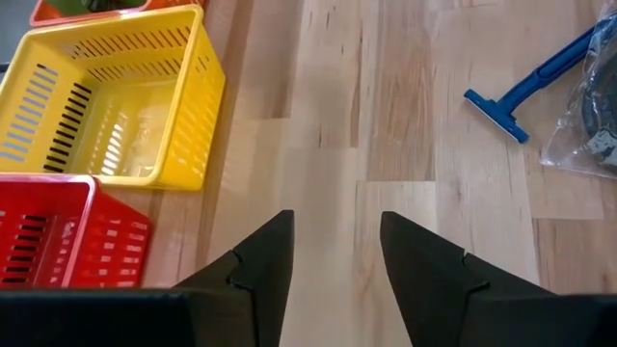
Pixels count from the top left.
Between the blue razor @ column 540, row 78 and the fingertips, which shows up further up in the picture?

the blue razor @ column 540, row 78

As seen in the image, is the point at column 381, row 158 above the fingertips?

yes

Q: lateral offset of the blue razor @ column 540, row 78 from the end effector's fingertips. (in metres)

right 0.109m

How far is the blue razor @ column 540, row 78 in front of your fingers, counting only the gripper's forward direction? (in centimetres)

7.2cm

